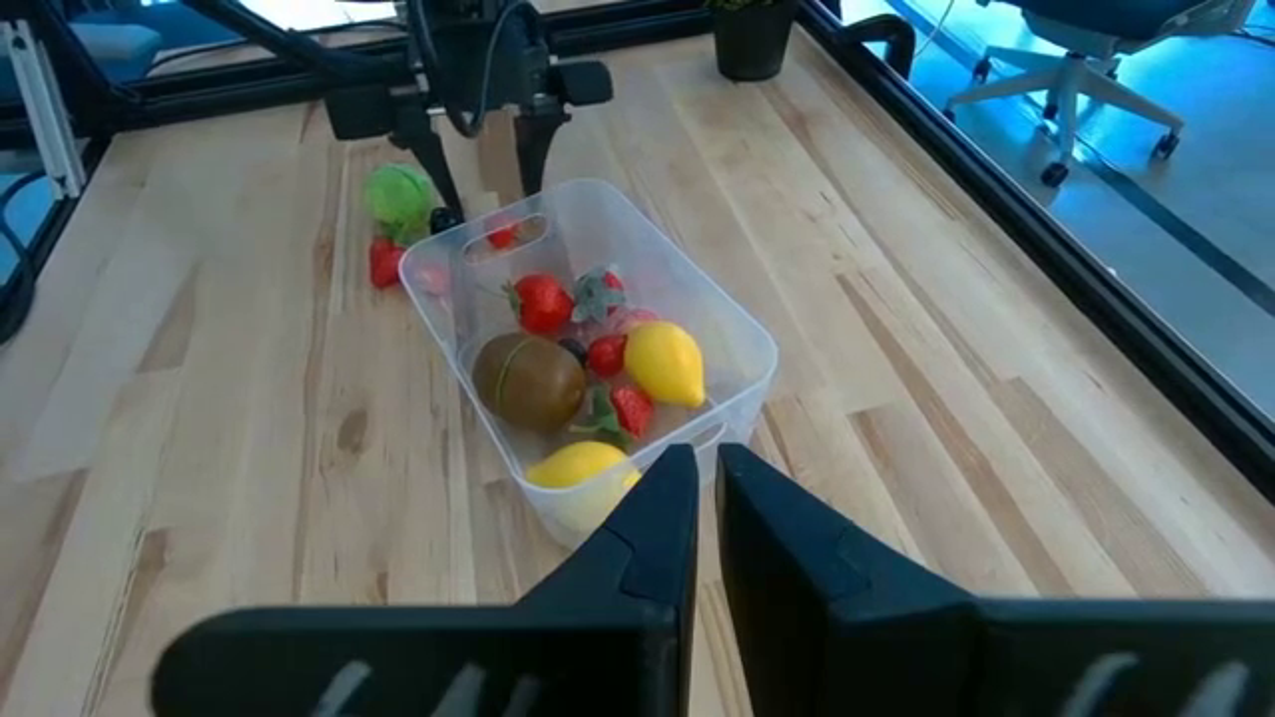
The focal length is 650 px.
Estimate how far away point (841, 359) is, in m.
0.41
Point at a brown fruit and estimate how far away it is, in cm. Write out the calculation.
Pixel: (530, 379)
Endpoints: (476, 365), (585, 401)
Span in the image = √((585 - 476)² + (401 - 365)²) = 115 px
Actual span ≈ 6.8 cm
Depth = focal length · actual span / span in the image = 650 · 6.8 / 115 = 38.4 cm
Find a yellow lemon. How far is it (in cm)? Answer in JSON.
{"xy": [664, 363], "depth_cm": 33.0}
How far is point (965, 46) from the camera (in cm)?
236.6
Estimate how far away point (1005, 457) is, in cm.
36.4
